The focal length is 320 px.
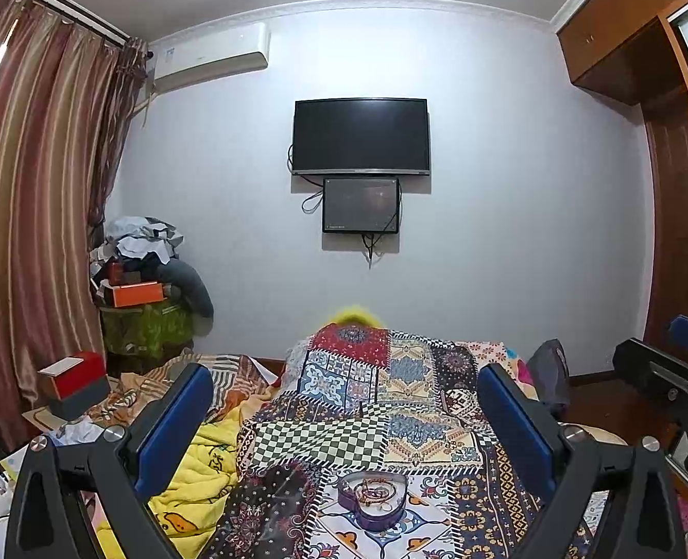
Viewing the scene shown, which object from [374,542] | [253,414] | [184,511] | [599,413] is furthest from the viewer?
[599,413]

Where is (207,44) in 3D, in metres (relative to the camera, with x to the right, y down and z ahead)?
(-0.882, -1.512, 1.484)

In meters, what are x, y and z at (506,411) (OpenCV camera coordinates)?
(0.052, 0.043, 0.086)

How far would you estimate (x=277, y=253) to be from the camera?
5.755 ft

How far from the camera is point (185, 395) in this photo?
0.092 metres

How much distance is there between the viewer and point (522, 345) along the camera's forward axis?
5.505 feet

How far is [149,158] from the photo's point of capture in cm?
176.2

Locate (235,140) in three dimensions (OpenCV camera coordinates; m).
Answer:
(-0.650, -0.831, 1.690)

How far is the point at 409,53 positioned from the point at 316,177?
0.966 m

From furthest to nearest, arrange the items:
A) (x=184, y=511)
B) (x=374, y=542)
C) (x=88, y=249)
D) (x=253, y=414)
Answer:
(x=88, y=249), (x=253, y=414), (x=184, y=511), (x=374, y=542)

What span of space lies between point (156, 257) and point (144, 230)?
190 mm

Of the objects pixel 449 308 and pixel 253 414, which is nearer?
pixel 253 414

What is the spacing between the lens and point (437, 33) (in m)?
1.464

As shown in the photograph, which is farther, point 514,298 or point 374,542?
point 514,298

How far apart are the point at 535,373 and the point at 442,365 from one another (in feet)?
3.332

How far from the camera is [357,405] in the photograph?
77.3 cm

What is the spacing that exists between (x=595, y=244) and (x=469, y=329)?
1.022m

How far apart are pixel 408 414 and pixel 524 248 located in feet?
4.597

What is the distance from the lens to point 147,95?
1698 millimetres

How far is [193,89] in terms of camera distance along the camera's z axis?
1675mm

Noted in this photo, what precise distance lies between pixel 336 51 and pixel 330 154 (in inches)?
28.12

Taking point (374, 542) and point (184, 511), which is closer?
point (374, 542)

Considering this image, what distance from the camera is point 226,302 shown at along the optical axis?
5.990 ft
